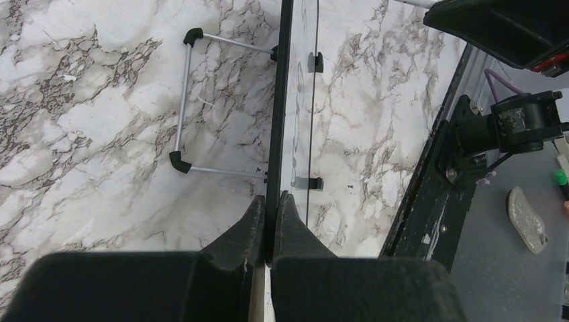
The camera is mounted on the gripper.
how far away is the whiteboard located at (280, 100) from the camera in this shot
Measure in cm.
13.4

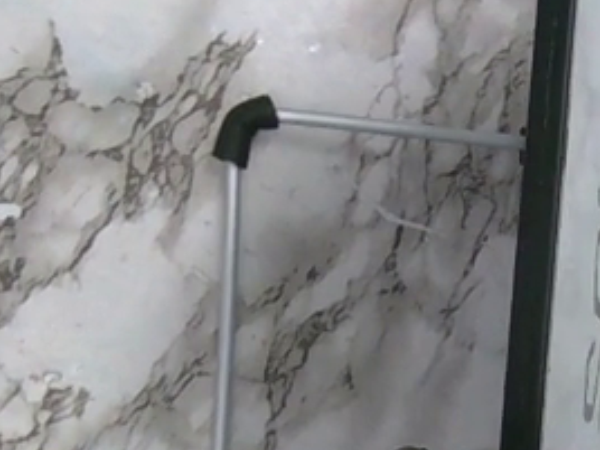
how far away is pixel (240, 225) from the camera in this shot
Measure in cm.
32.7

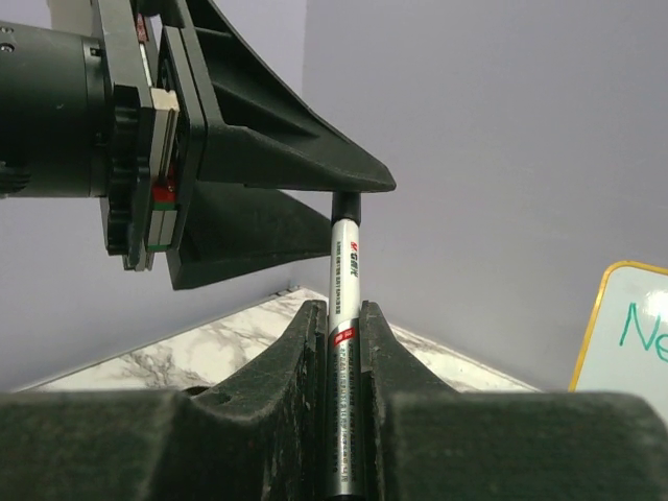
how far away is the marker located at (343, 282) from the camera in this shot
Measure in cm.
14.3

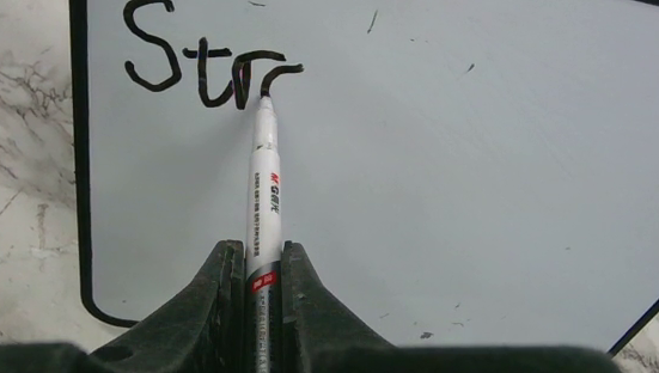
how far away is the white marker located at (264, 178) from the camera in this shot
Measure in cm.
15.2

